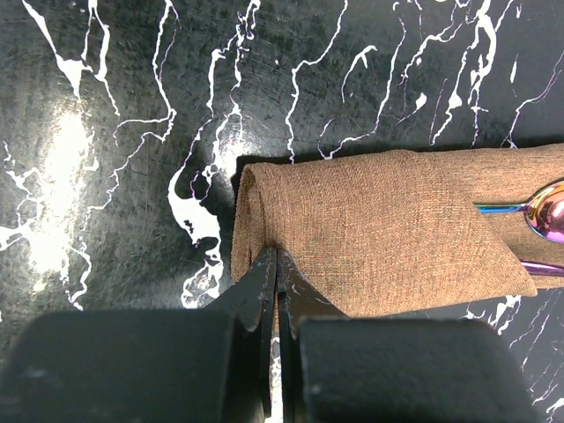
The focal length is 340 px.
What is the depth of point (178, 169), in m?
0.141
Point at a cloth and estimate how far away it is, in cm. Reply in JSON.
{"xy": [384, 231], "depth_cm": 15.3}
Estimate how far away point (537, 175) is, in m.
0.180
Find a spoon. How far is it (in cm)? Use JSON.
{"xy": [543, 211], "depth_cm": 18.9}
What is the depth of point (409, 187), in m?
0.153
